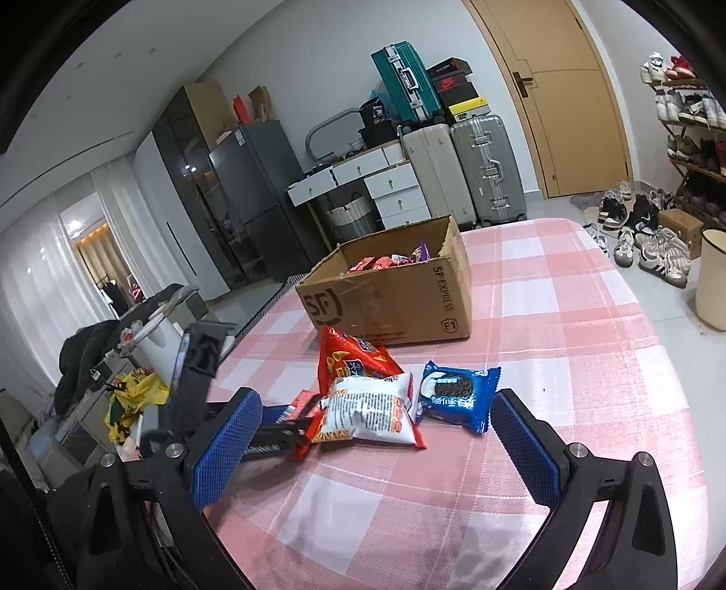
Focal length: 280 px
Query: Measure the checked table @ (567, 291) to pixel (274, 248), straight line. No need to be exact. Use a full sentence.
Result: The segment joining the checked table @ (567, 291) and pixel (274, 248) has a length of 8 ft.
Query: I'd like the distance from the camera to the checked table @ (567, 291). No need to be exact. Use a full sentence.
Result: The checked table @ (567, 291) is at a depth of 1 ft.
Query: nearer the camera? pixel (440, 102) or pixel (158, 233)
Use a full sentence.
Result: Of pixel (440, 102) and pixel (158, 233), nearest the camera position is pixel (440, 102).
